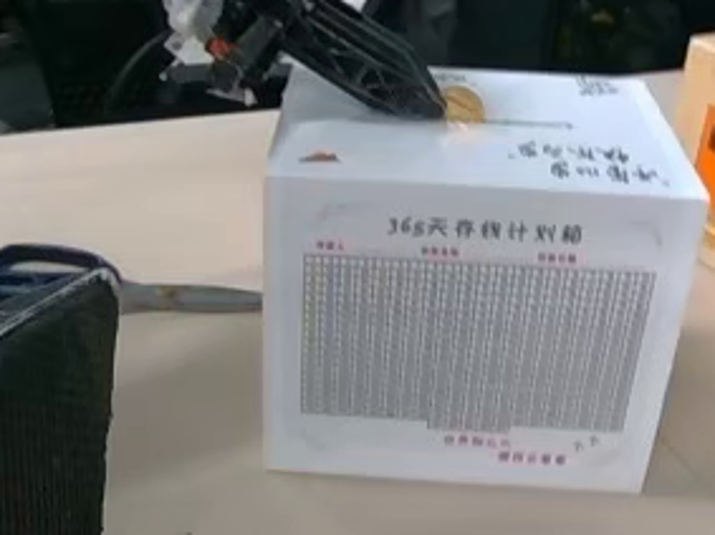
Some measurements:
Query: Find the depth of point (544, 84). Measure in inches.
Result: 17.8 in
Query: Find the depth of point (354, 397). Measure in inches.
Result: 16.4 in
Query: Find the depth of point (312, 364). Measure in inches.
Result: 16.2 in
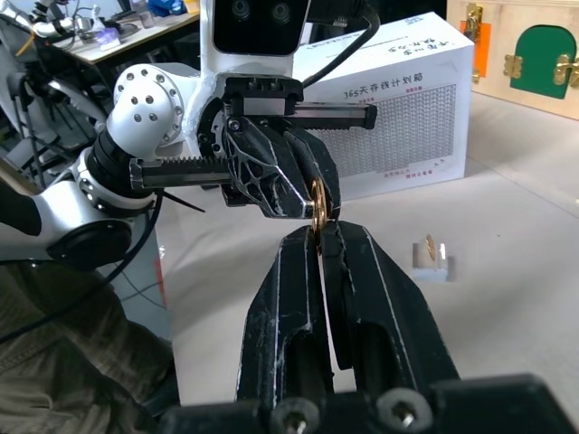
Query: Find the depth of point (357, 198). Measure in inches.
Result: 16.5 in
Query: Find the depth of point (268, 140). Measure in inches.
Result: 5.4 in
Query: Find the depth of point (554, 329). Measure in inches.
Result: 10.7 in
